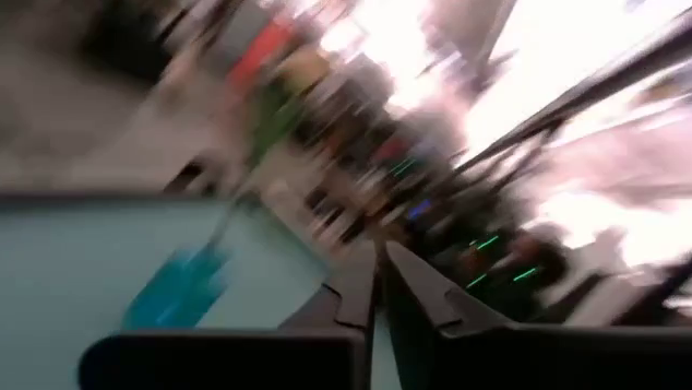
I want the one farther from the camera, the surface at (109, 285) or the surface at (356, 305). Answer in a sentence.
Given the surface at (109, 285) and the surface at (356, 305), the farther one from the lens is the surface at (109, 285).
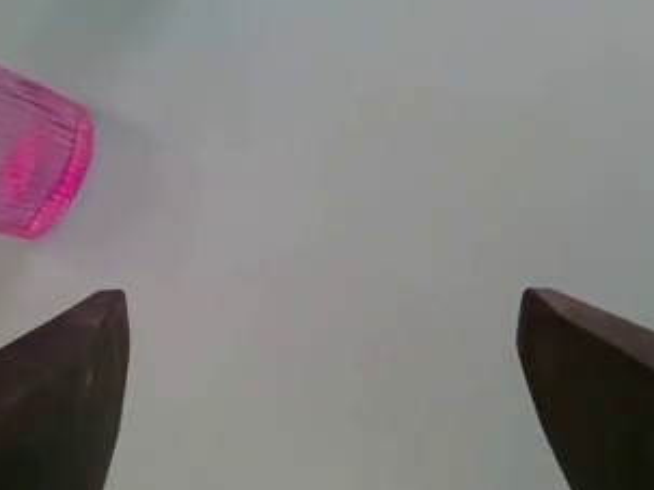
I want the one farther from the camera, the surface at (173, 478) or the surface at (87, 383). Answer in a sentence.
Given the surface at (173, 478) and the surface at (87, 383), the farther one from the lens is the surface at (173, 478).
